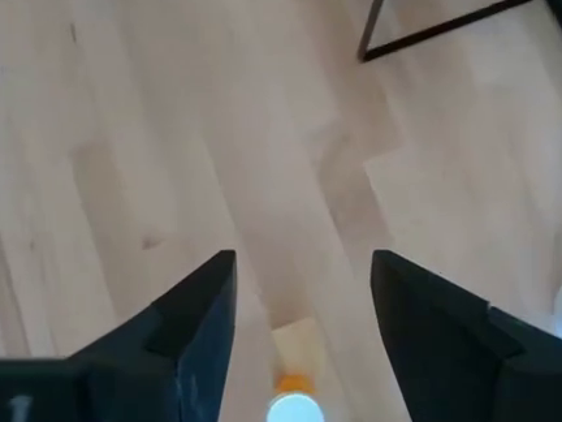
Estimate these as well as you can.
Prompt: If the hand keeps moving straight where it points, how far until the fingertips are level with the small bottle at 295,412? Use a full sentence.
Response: The along-axis distance from the fingertips to the small bottle at 295,412 works out to 0.158 m.

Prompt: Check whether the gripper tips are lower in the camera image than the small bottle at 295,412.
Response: No.

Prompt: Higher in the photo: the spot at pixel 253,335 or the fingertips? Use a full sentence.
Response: The fingertips are higher in the photo.

